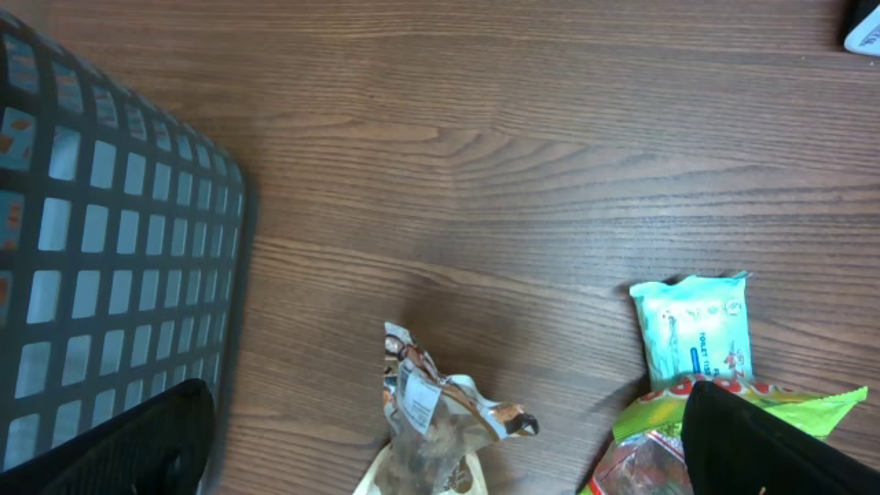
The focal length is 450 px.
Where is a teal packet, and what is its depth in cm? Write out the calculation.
Position in the image: (692, 311)
Endpoints: (688, 277), (699, 373)
Apparent span = √((699 - 688)² + (373 - 277)²) = 97 px
Actual span ≈ 7.1 cm
Distance = focal length × actual span / apparent span = 450 × 7.1 / 97 = 32.9 cm
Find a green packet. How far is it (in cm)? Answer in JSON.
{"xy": [811, 411], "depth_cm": 26.5}
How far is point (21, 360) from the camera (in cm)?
21.0
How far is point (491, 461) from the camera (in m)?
0.38
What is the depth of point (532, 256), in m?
0.38
